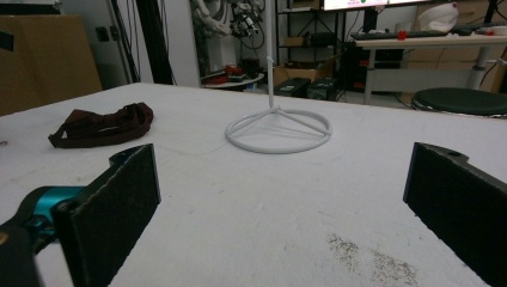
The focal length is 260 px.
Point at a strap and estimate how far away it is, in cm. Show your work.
Pixel: (90, 129)
Endpoints: (57, 131), (151, 121)
Size in pixels = sqrt((151 - 57)^2 + (131 - 121)^2) = 95 px
Physical size: about 12.3 cm
Distance = focal length * physical size / size in pixels = 260 * 12.3 / 95 = 33.7 cm
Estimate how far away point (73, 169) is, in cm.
28.0
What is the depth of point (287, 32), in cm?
330.3
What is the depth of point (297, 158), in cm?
27.2
